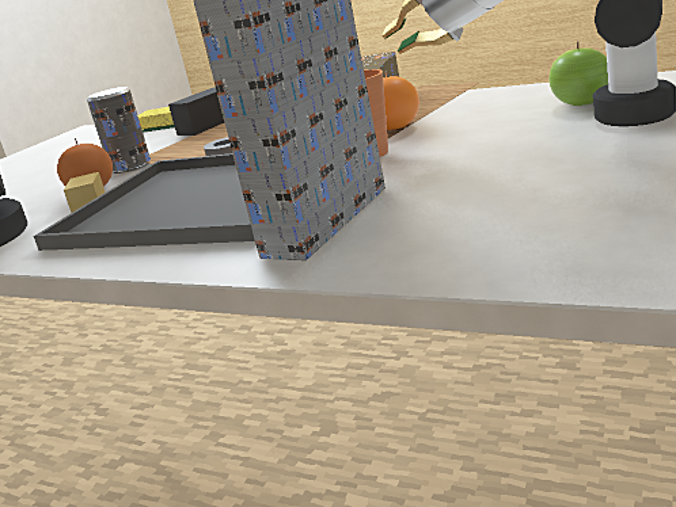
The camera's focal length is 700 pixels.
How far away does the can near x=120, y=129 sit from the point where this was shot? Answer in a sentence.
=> The picture puts the can near x=120, y=129 at a depth of 104.9 centimetres.
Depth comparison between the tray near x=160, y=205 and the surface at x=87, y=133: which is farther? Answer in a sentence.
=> Of the tray near x=160, y=205 and the surface at x=87, y=133, the one with the larger depth is the surface at x=87, y=133.
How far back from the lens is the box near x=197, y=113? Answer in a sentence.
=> The camera sees the box near x=197, y=113 at a depth of 122.5 centimetres.
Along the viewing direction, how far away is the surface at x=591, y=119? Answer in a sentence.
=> In camera coordinates, the surface at x=591, y=119 has a depth of 86.2 centimetres.
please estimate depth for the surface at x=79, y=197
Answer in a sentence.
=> The z-distance from the camera to the surface at x=79, y=197 is 92.7 centimetres.
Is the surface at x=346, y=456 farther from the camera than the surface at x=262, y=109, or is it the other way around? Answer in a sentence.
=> From the camera's viewpoint, the farther of the surface at x=346, y=456 and the surface at x=262, y=109 is the surface at x=346, y=456.
